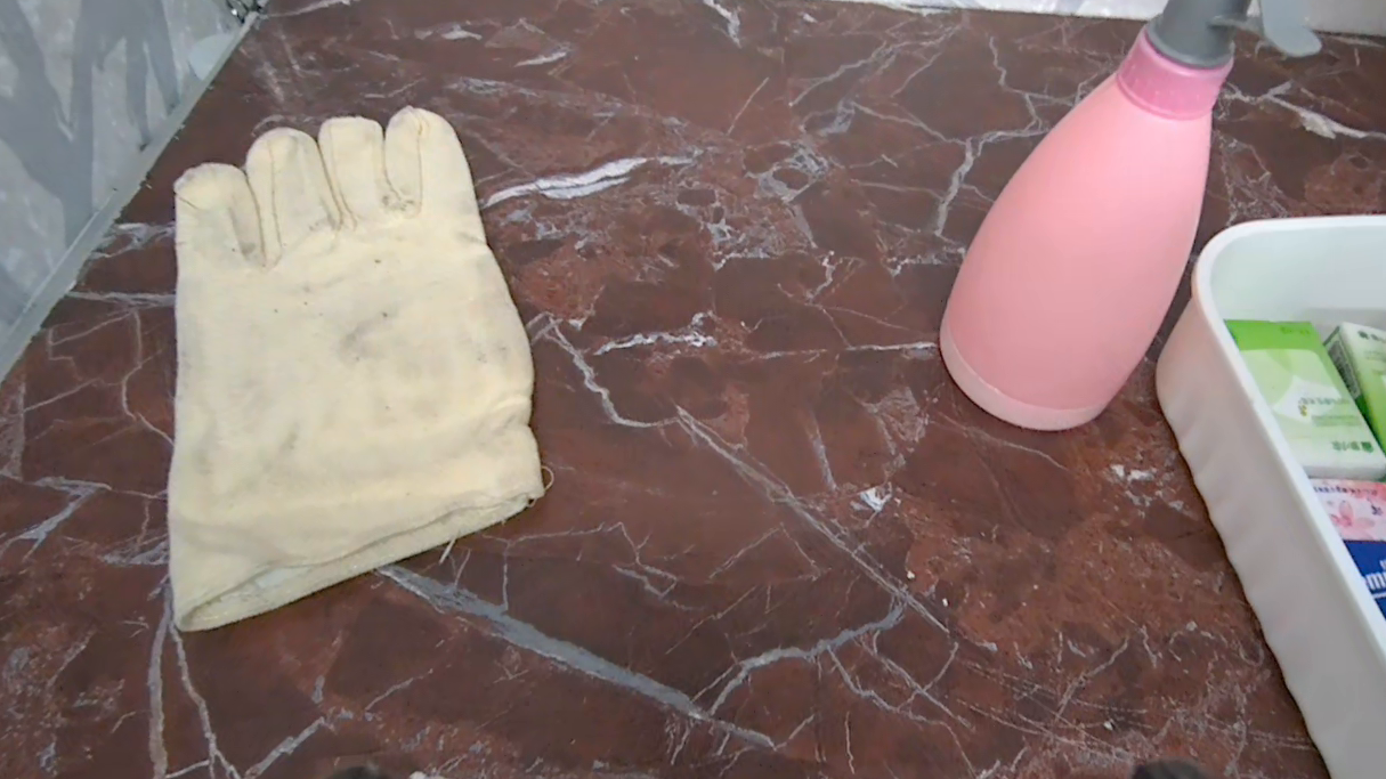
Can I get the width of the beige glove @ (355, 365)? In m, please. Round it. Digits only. 0.14
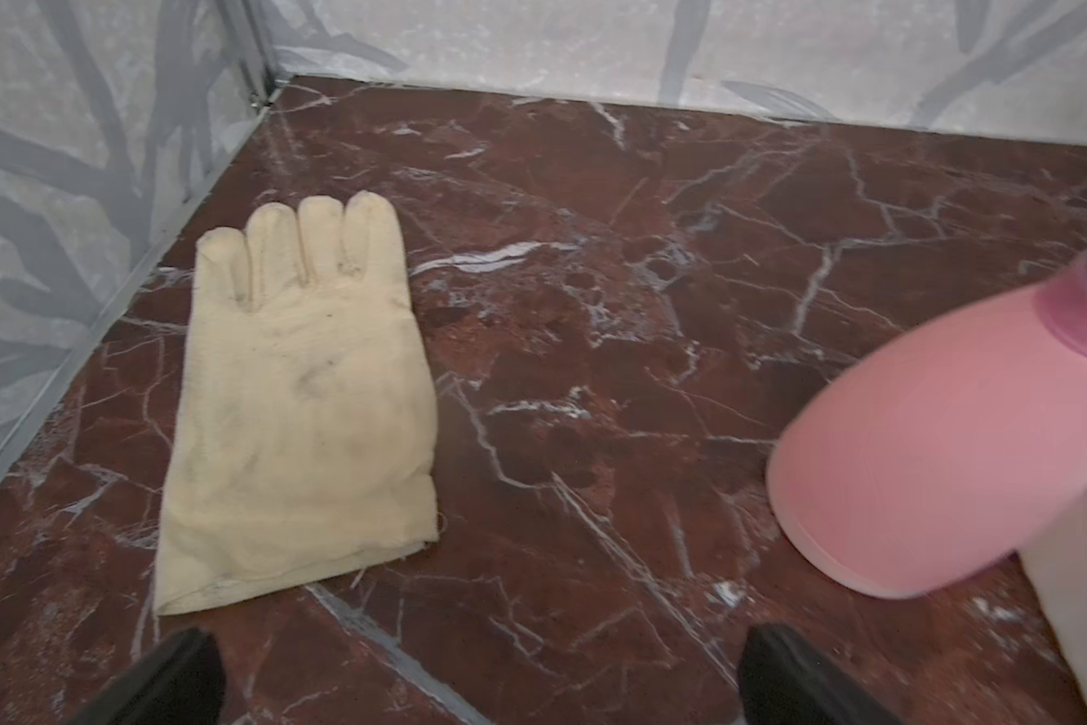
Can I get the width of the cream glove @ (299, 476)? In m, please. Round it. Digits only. 0.14
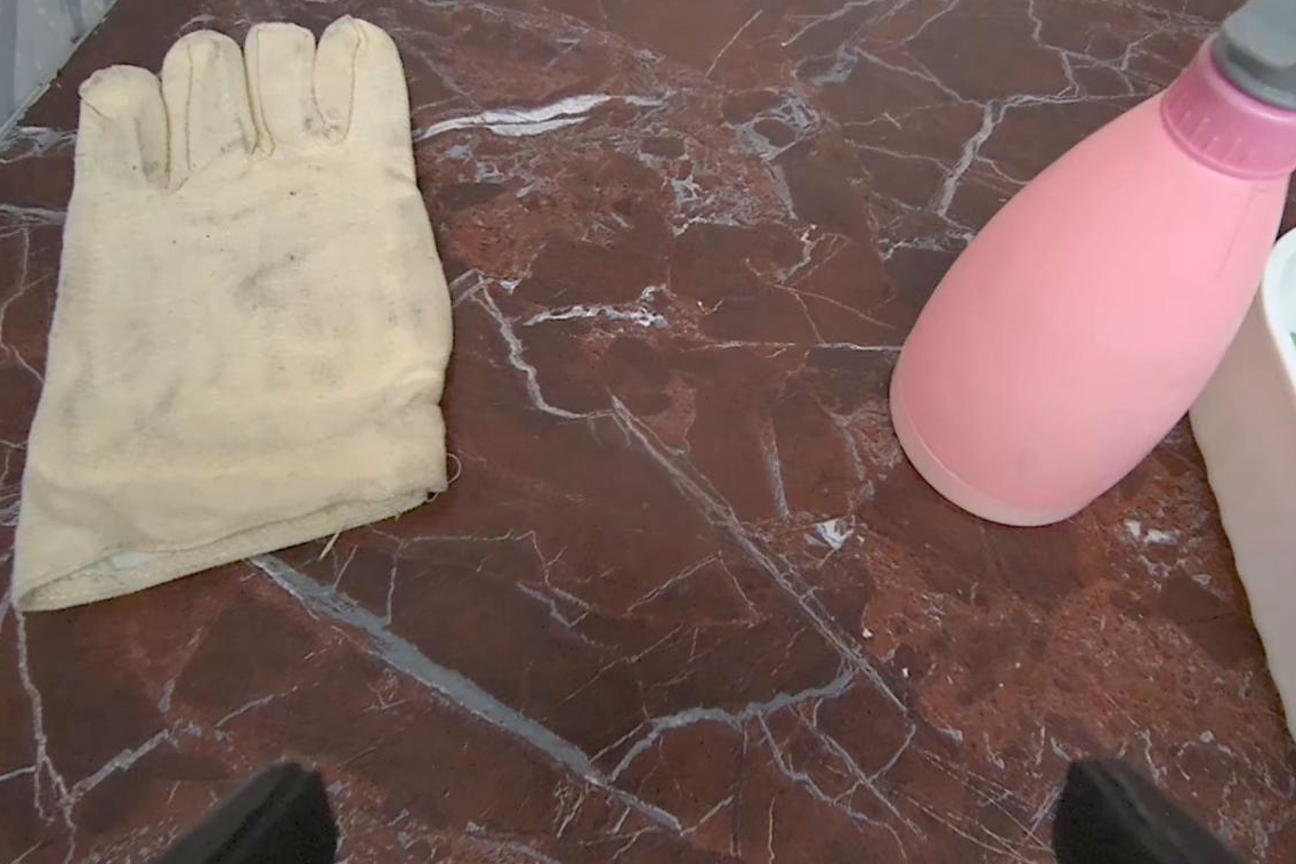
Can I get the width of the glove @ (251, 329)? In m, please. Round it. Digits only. 0.15
